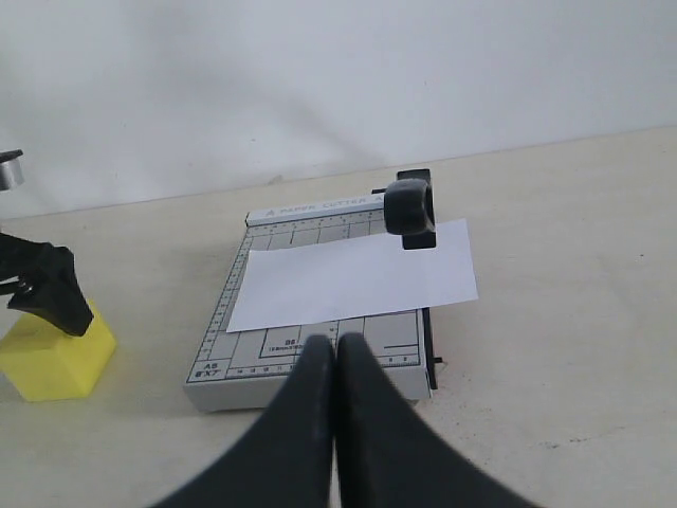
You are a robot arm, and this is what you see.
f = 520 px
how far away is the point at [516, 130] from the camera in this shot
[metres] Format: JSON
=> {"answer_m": 0.635}
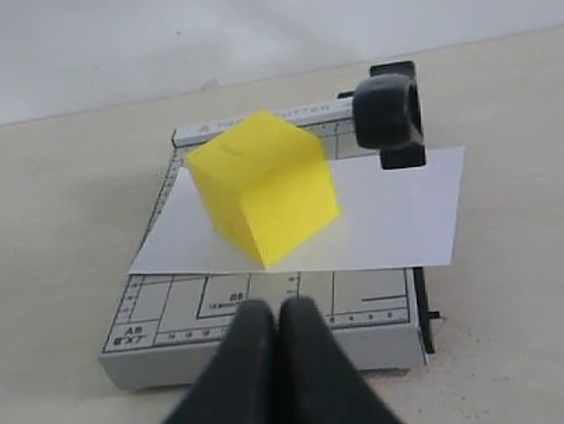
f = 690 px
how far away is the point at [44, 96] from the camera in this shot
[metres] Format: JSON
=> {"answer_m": 0.733}
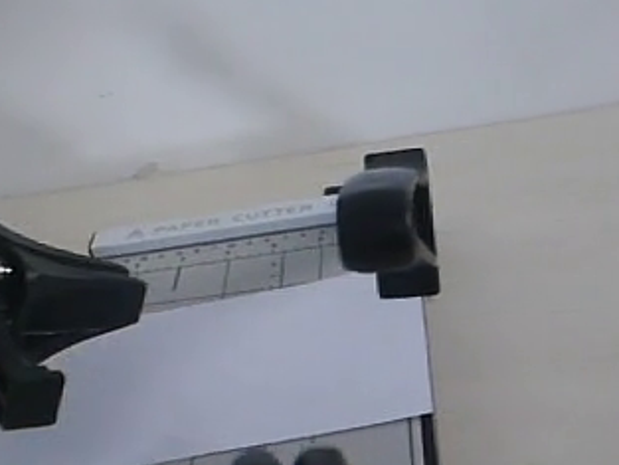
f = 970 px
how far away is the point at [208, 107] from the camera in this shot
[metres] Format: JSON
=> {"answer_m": 0.677}
